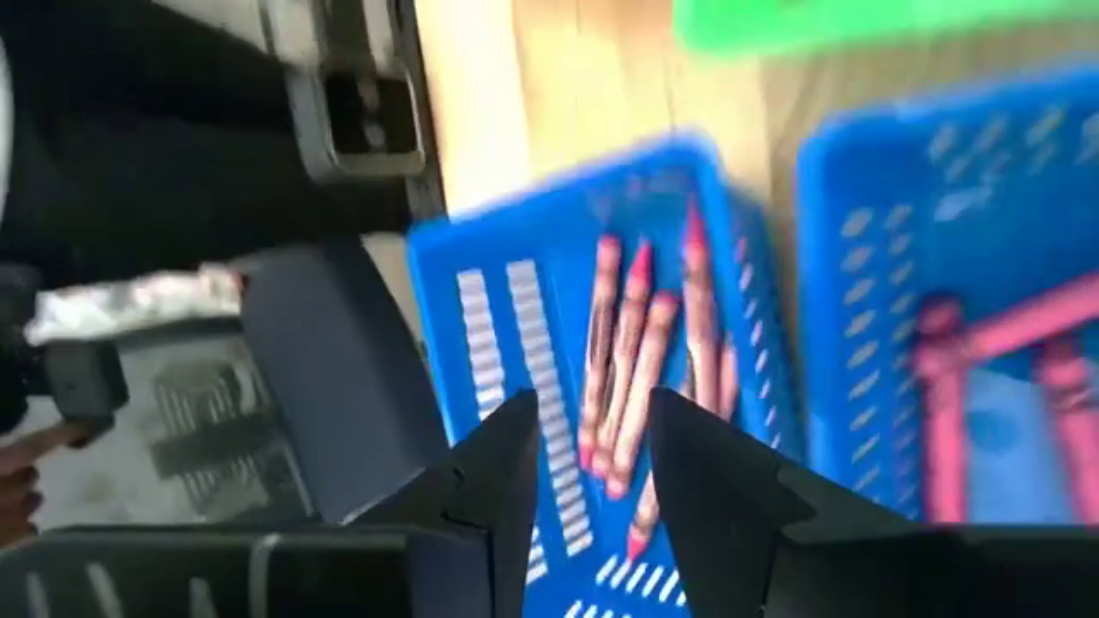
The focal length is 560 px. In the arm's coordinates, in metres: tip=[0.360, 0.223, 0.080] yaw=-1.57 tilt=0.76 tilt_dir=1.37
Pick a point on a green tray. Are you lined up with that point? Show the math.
Green tray: pixel (742, 31)
Spot straight below the gripper: (763, 331)
Gap right in the image ≈ 0.012 m, ignoring height (the point only appears left of the landing spot because of the viewpoint)
Gap up in the image ≈ 0.070 m
Image right, in the arm's axes = (cos(yaw), sin(yaw)) = (cos(-1.57), sin(-1.57)) = (0.001, -1.000)
Image up, in the arm's axes = (-sin(yaw), cos(yaw)) = (1.000, 0.001)
Move = gap right * image right + gap up * image up = 0.012 * (0.001, -1.000) + 0.070 * (1.000, 0.001) = (0.070, -0.012) m
New position = tip + move = (0.360, 0.223) + (0.070, -0.012) = (0.430, 0.211) m
Distance to move = sqrt(0.070^2 + (-0.012)^2) = 0.071 m
Lined up (within 0.02 m)? 0.071 >= 0.02, so no
